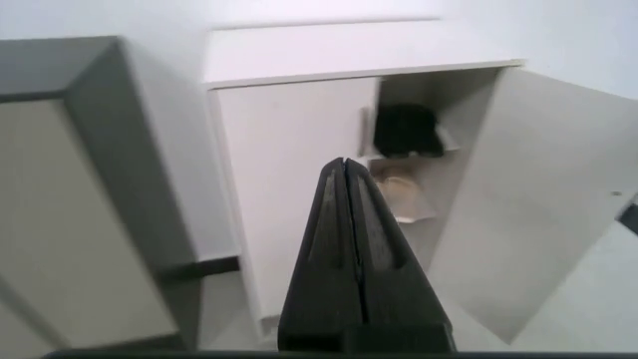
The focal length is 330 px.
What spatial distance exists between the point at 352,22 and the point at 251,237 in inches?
16.95

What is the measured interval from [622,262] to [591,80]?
613 millimetres

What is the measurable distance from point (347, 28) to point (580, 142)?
0.391 metres

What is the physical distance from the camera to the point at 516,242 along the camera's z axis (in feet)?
1.800

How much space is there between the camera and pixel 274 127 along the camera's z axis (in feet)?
1.444

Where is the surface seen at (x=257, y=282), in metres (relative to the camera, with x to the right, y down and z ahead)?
(-0.119, 0.193, 0.637)

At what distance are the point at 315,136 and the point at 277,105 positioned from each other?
7.2 cm

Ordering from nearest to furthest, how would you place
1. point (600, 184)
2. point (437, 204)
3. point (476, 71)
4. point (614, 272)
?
point (600, 184), point (476, 71), point (437, 204), point (614, 272)

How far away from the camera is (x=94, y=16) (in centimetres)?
51.6

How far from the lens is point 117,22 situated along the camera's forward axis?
0.528 meters

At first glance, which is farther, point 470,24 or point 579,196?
point 470,24

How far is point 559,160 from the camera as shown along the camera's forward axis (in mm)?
449

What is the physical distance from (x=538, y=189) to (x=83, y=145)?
0.636 m

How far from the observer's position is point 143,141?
596 mm

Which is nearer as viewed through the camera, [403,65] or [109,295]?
[403,65]

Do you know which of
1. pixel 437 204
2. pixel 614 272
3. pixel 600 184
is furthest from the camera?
pixel 614 272

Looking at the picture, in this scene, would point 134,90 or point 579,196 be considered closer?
point 579,196

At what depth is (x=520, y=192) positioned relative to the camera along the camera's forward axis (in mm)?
511

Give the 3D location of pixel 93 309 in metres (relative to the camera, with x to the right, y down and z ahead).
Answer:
(-0.412, 0.229, 0.589)

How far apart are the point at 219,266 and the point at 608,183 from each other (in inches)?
33.99

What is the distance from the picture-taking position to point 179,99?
2.037 ft

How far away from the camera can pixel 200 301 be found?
0.869 metres

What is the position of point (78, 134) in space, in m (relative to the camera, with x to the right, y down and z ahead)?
(-0.295, -0.062, 0.395)
